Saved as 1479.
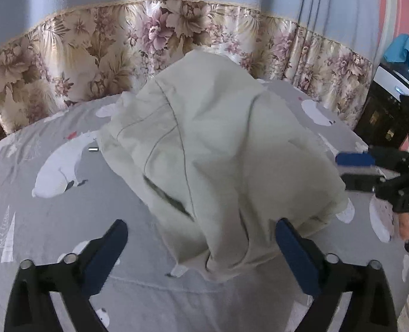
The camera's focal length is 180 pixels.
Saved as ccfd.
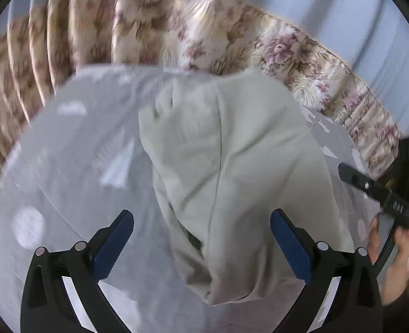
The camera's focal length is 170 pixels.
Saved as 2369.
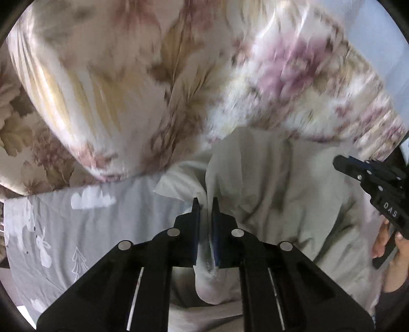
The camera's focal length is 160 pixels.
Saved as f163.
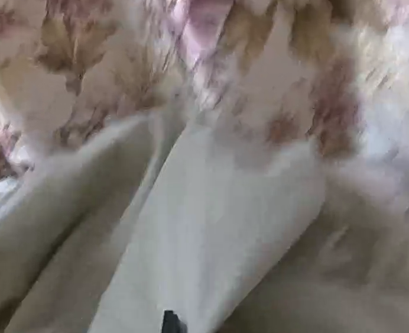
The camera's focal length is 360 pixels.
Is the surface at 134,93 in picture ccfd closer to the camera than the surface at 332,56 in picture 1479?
Yep.
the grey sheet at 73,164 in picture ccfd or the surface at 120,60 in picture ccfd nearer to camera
The grey sheet at 73,164 in picture ccfd.
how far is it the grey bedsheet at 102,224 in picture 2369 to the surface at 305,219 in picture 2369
~9.8 inches.
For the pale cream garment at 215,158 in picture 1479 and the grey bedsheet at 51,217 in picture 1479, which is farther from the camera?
The grey bedsheet.
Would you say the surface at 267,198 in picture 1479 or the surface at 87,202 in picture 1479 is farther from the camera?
The surface at 87,202 in picture 1479.
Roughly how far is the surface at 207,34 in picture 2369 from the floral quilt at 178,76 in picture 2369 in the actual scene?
~2.7 inches.
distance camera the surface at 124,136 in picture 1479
~6.1 inches.
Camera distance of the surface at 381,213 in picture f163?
~9.5 inches.
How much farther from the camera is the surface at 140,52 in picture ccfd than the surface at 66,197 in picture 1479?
7.7 inches.
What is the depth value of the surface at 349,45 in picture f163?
~13.7 inches.
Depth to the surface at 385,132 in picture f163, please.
~14.6 inches.
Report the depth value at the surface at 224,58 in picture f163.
~13.0 inches.
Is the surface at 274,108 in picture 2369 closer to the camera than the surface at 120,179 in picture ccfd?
Nope.
